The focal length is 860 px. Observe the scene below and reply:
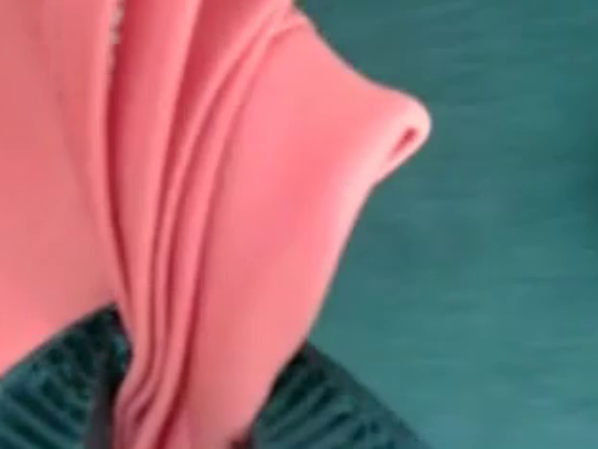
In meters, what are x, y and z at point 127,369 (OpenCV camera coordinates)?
(-0.023, 0.020, 0.116)

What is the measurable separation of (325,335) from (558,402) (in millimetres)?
53

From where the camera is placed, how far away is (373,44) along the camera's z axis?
0.571ft

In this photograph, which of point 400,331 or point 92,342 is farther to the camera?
point 400,331

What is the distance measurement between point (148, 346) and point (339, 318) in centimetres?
8.3

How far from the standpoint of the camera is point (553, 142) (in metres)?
0.18

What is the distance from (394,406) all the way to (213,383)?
9.2 centimetres

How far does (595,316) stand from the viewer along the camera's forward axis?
7.51 inches

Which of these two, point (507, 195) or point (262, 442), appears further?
point (507, 195)

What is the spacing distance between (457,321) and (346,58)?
0.204ft

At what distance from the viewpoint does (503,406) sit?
197 mm

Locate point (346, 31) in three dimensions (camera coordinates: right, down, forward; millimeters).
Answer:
(10, -39, 173)

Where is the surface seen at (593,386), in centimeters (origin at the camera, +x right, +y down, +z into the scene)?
(6.4, 3.5, 19.5)

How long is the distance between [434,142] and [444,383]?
54 mm

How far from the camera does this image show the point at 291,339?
0.11 metres

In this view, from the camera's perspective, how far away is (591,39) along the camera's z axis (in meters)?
0.17

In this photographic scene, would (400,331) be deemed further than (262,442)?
Yes

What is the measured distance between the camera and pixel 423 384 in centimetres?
19.5

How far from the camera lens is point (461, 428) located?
198 mm

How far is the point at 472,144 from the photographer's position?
0.18 metres
